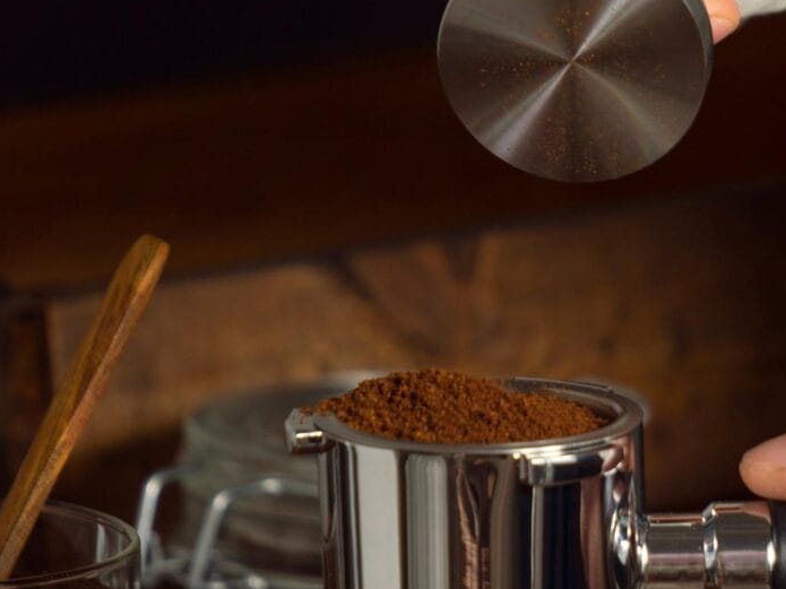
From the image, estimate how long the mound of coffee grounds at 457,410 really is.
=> 6.0 centimetres
